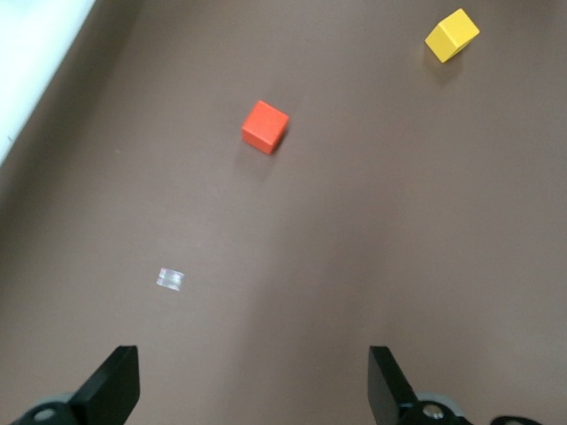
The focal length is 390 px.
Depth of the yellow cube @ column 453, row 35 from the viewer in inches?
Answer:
Approximately 23.1 in.
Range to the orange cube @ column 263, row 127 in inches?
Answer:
Depth: 20.9 in.
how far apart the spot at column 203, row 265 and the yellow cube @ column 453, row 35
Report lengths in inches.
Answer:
I'd say 20.0 in.
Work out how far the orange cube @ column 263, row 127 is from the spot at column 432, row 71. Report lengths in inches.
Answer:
12.1 in or so.
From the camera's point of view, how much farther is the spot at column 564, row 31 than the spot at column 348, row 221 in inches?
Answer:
Depth difference is 3.4 in.
